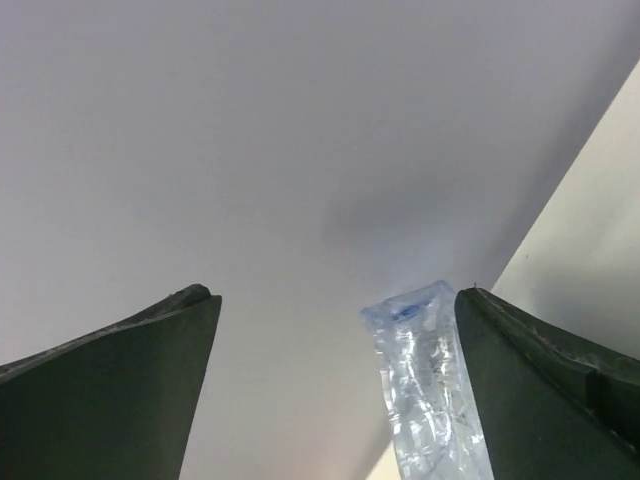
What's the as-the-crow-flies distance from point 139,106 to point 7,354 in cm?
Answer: 15.0
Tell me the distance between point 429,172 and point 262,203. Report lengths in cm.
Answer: 5.7
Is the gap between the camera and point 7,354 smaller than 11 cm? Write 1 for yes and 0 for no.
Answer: 0
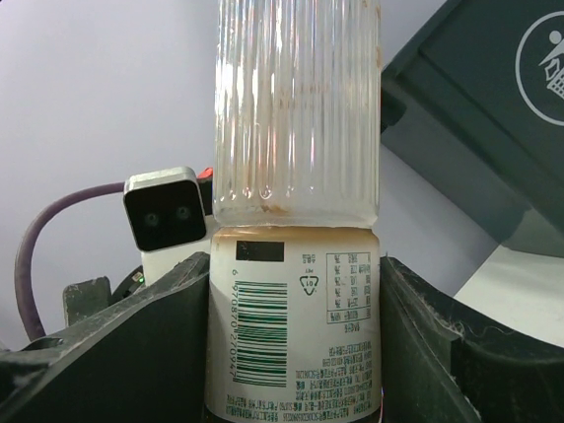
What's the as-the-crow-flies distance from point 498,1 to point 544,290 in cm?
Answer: 35.6
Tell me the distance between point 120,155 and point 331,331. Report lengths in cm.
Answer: 70.2
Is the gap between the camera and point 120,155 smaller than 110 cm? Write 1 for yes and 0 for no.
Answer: 1
